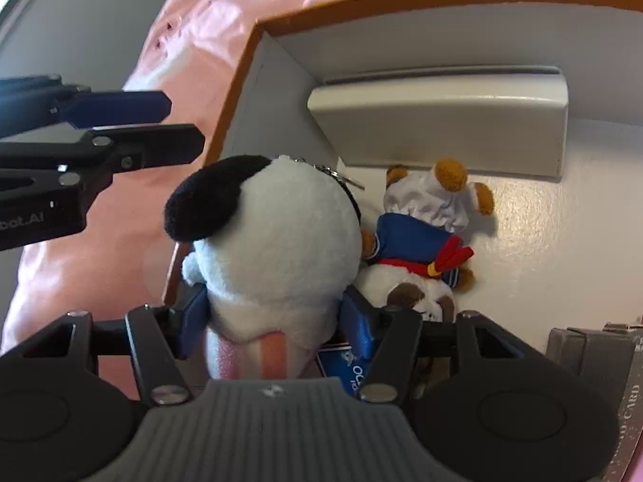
Question: If a person described the grey block at x=442, y=125 as being to the left of the black ear here, did they get it right?
[1] yes
[2] no
Answer: [2]

Question: Viewing this image upside down (turned, not mirrored), which side of the grey block at x=442, y=125 is the black ear on, left or right?
[1] right
[2] left
Answer: [1]

Question: Suppose you skip the grey block at x=442, y=125 except when it is farther from the camera than the black ear. Do you skip the grey block at x=442, y=125?
[1] no
[2] yes
Answer: [1]

Question: Leaving out the nearer of the black ear and the grey block at x=442, y=125 to the camera, is the grey block at x=442, y=125 the one left?
[1] yes
[2] no
Answer: [1]

